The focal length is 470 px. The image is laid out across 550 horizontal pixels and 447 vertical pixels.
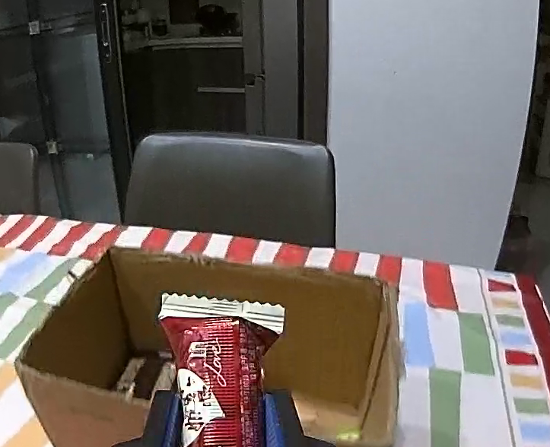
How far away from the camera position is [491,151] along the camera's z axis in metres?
1.301

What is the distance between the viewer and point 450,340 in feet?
1.668

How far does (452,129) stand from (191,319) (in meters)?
1.339

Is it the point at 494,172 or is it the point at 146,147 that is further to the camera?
the point at 494,172

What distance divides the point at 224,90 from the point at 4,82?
1.950 metres

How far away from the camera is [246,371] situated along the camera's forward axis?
0.365 feet

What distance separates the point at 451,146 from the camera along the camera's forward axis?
52.21 inches

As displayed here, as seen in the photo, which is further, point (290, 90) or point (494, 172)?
point (290, 90)

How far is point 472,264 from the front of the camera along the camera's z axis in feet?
4.848

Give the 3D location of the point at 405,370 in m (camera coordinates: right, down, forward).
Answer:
(0.141, 0.151, 0.466)

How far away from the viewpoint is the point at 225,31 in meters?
3.557

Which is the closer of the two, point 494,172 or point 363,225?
point 494,172

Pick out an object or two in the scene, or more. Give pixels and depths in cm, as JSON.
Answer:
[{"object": "red snack packet", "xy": [223, 401], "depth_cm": 10.5}]

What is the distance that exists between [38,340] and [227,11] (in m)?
3.694

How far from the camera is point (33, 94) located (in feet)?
5.590

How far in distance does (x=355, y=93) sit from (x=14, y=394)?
1.185m

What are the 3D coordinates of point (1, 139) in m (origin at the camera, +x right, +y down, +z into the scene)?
(-1.215, -0.414, 1.845)

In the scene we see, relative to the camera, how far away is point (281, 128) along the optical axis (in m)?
1.627
